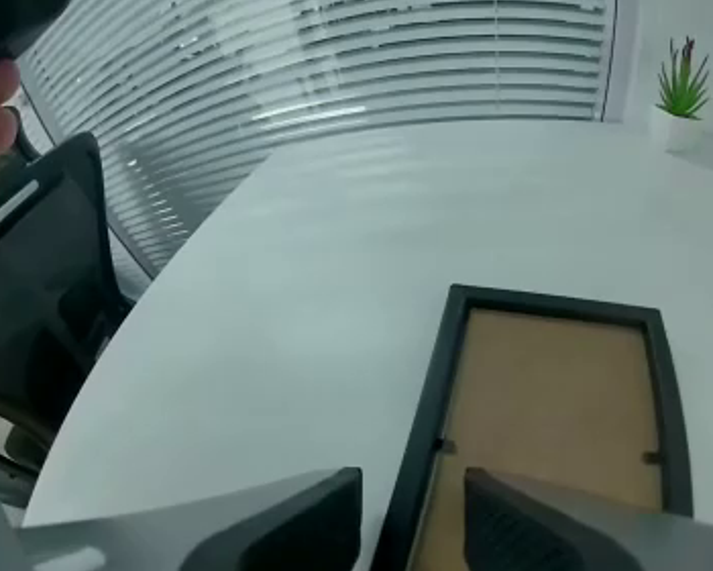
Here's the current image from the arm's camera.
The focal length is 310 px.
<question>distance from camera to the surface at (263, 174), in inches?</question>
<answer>About 17.0in from the camera.</answer>
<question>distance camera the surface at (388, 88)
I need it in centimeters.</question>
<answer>The camera is 42.9cm from the surface at (388, 88).</answer>
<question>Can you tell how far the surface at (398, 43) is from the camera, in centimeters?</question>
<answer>Close to 38.1cm.</answer>
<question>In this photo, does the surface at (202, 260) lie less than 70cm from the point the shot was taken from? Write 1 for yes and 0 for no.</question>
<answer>1</answer>
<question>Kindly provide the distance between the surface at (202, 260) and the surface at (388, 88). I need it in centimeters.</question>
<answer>It's about 35.6cm.</answer>
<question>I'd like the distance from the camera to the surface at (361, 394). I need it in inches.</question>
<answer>Looks like 5.9in.</answer>
